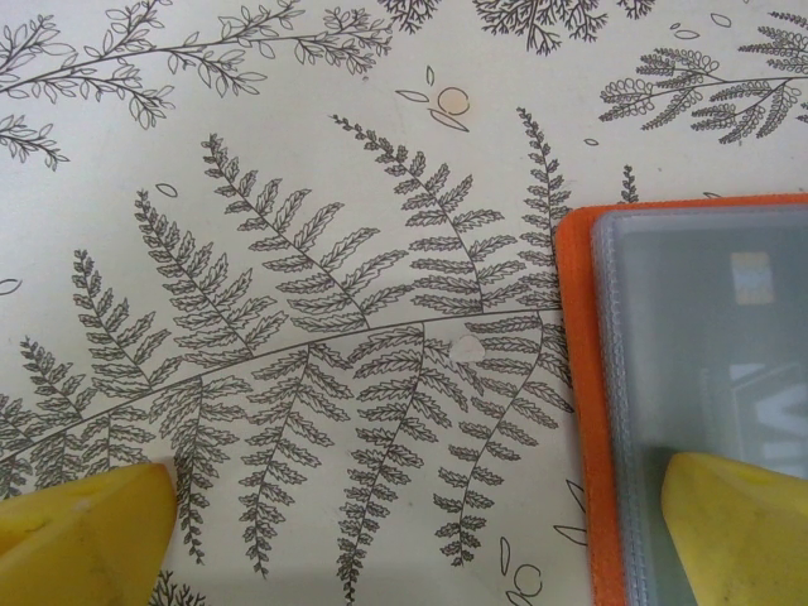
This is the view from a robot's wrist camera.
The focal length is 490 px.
| the card holder at pixel 688,366 left-right offset | right 5.4 centimeters |
| the card holder at pixel 688,366 z-depth | 9.8 centimeters |
| the card holder at pixel 688,366 offset above or below gripper aim (wrist camera) | up 1.8 centimeters |
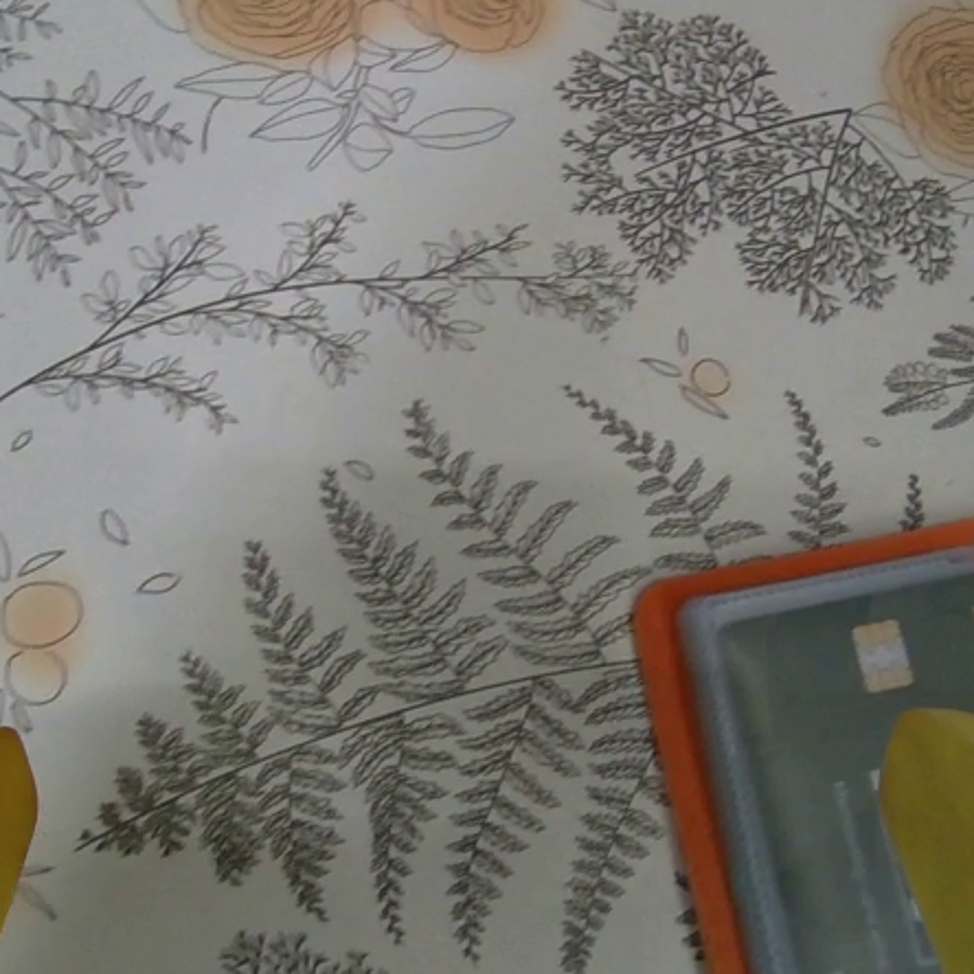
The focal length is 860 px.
| the black card at pixel 871,687 left-right offset | right 7.1 centimeters |
| the black card at pixel 871,687 z-depth | 14.3 centimeters |
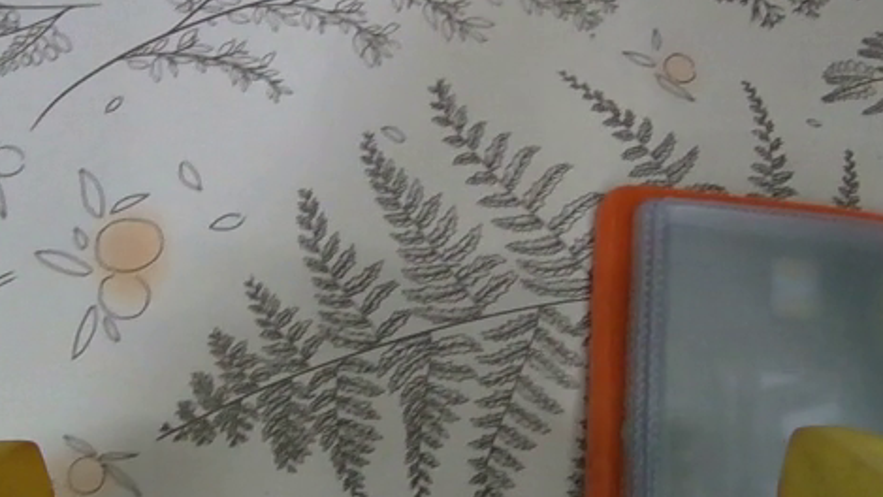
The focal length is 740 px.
| the holder at pixel 770,390 left-right offset | right 7.5 centimeters |
| the holder at pixel 770,390 z-depth | 15.1 centimeters |
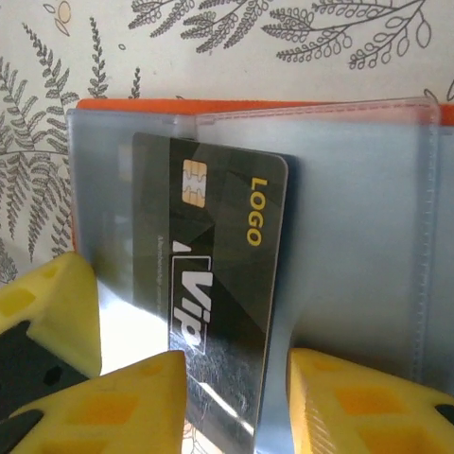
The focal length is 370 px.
| the black credit card at pixel 220,284 left-right offset | left 0.4 centimeters |
| the black credit card at pixel 220,284 z-depth | 9.8 centimeters |
